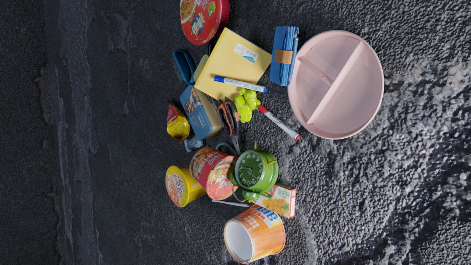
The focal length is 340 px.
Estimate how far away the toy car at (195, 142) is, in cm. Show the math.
Endpoints: (185, 149), (203, 141)
Physical span: about 6.5 cm
Apparent span = sqrt((203 - 185)^2 + (149 - 141)^2) = 20 px
Depth = focal length * physical span / apparent span = 340 * 6.5 / 20 = 110.5 cm
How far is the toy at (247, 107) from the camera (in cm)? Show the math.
Endpoints: (240, 88), (251, 118)
Physical span: about 8.8 cm
Apparent span = sqrt((251 - 240)^2 + (118 - 88)^2) = 32 px
Depth = focal length * physical span / apparent span = 340 * 8.8 / 32 = 93.5 cm
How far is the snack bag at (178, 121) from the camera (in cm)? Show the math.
Endpoints: (167, 100), (181, 142)
Physical span: about 15.3 cm
Apparent span = sqrt((181 - 167)^2 + (142 - 100)^2) = 44 px
Depth = focal length * physical span / apparent span = 340 * 15.3 / 44 = 118.2 cm
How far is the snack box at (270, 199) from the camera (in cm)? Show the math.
Endpoints: (242, 191), (295, 209)
Physical span: about 15.0 cm
Apparent span = sqrt((295 - 242)^2 + (209 - 191)^2) = 56 px
Depth = focal length * physical span / apparent span = 340 * 15.0 / 56 = 91.1 cm
